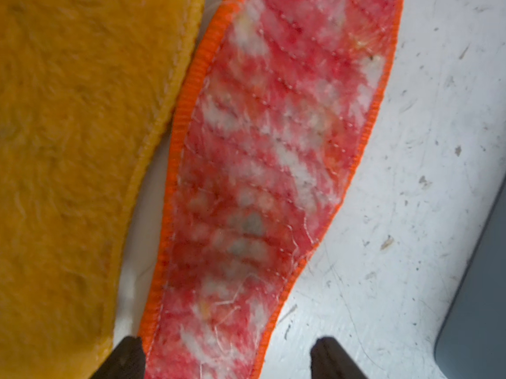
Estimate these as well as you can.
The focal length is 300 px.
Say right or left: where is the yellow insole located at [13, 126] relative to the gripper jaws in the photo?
Left

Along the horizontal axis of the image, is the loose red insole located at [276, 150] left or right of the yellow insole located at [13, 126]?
Right

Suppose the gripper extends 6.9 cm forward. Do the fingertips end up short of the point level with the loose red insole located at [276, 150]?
No

